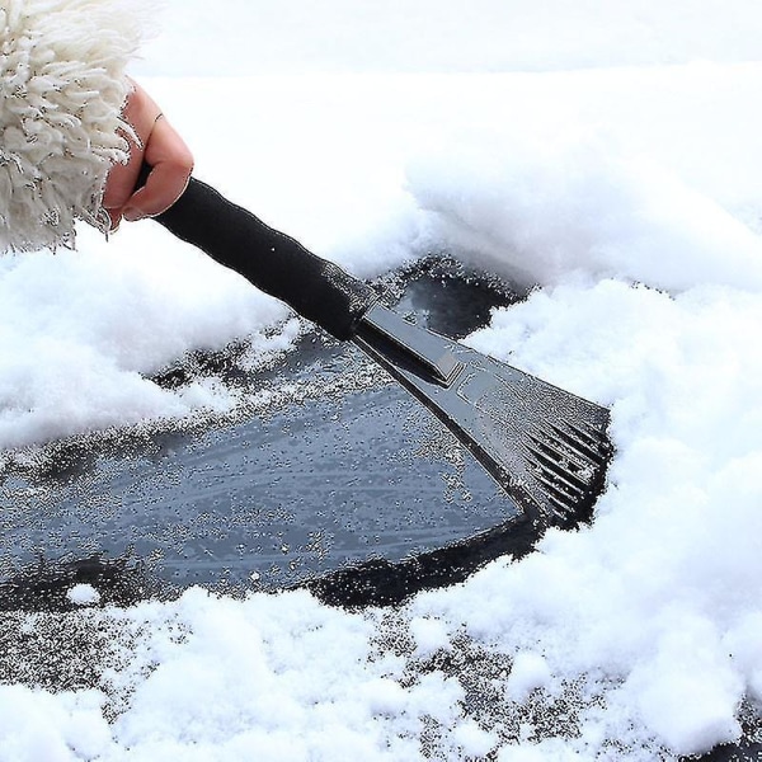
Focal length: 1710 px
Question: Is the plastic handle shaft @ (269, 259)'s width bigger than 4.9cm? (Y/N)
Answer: N.

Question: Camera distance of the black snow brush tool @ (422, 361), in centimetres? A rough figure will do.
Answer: About 76cm.

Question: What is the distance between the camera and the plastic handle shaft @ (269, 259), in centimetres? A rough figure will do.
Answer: About 73cm.

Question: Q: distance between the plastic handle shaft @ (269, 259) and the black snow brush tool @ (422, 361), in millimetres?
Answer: About 85mm.

